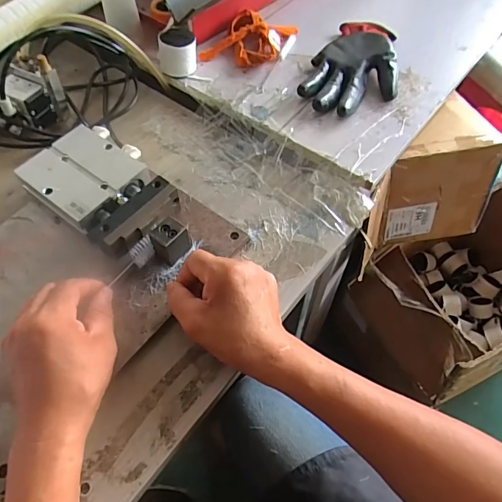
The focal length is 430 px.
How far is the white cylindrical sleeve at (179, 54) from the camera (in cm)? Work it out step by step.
Edges: (177, 25), (177, 78)
Real span ≈ 7.1 cm
Apparent span = 78 - 25 = 53 px
Depth = focal length · real span / apparent span = 430 · 7.1 / 53 = 57.6 cm
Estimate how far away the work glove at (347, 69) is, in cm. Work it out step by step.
Edges: (297, 87), (397, 86)
Real span ≈ 13.8 cm
Apparent span = √((397 - 297)² + (87 - 86)²) = 100 px
Depth = focal length · real span / apparent span = 430 · 13.8 / 100 = 59.3 cm
